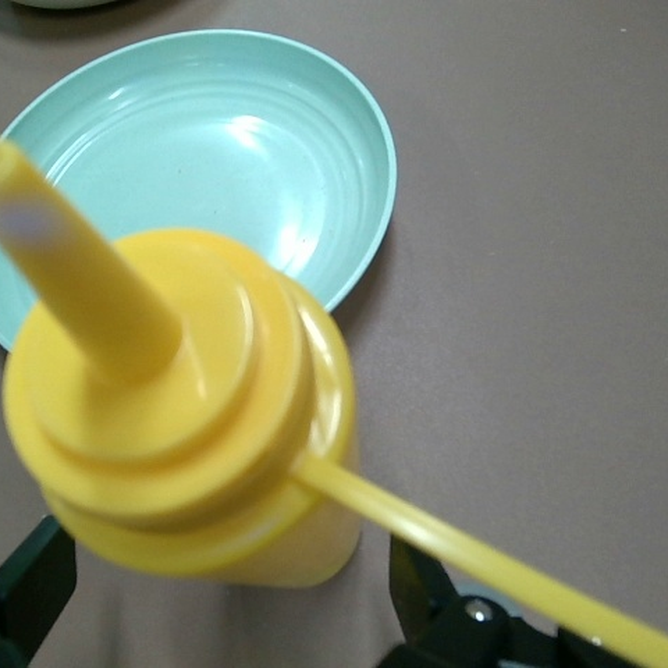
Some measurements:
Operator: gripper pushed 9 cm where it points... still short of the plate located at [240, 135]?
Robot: yes
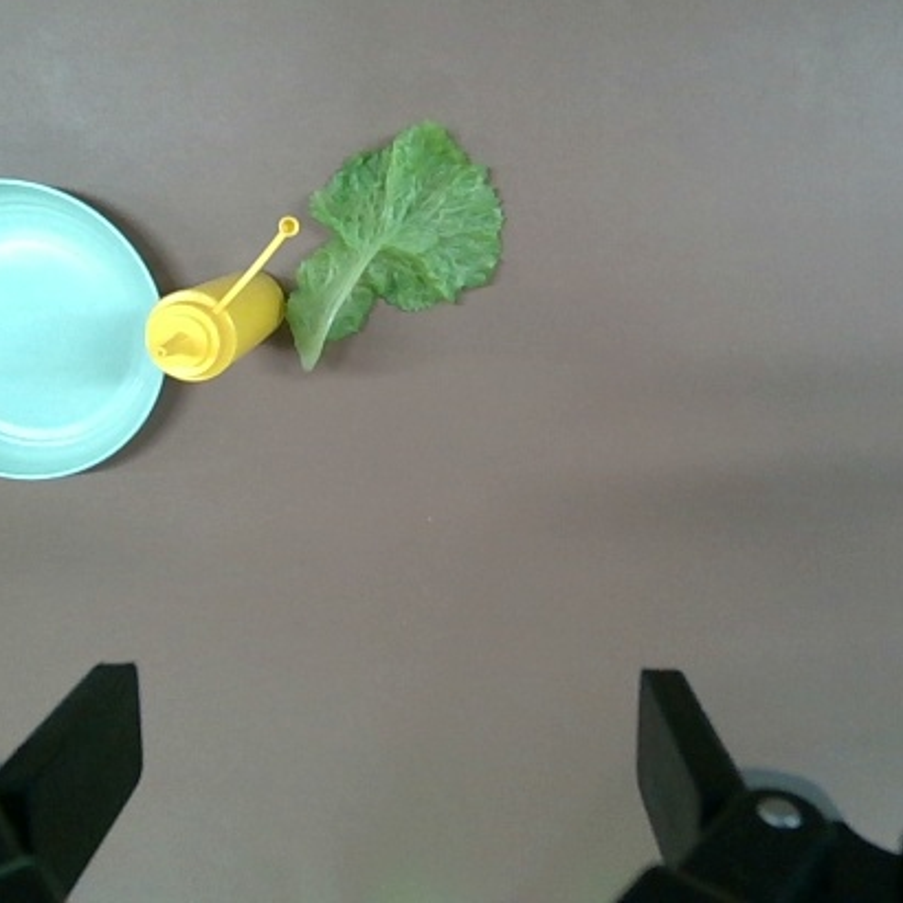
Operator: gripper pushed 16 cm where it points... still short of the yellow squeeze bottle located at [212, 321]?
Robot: yes
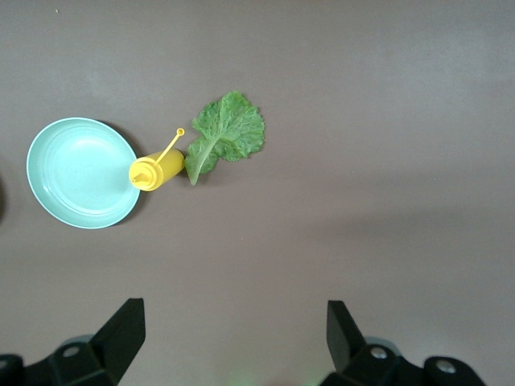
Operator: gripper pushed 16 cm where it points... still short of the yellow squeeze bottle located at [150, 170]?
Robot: yes
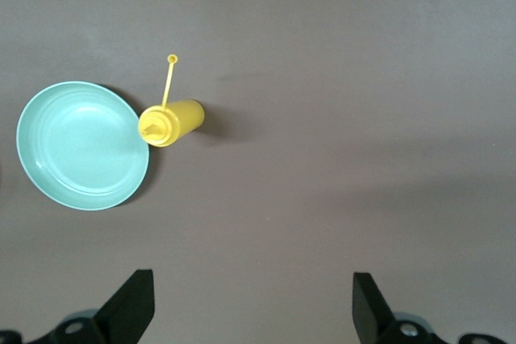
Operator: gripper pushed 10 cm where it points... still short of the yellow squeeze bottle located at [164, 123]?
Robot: yes
